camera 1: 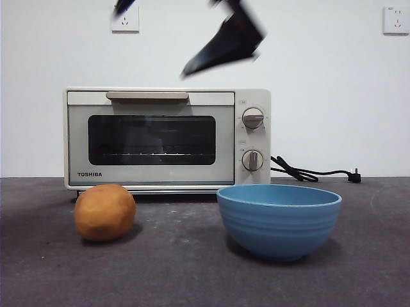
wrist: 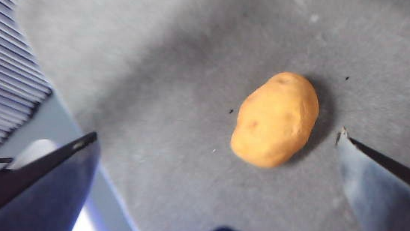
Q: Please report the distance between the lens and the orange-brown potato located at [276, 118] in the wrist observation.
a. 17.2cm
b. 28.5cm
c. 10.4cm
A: b
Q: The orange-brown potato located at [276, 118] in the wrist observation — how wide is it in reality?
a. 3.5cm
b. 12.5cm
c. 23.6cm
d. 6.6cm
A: d
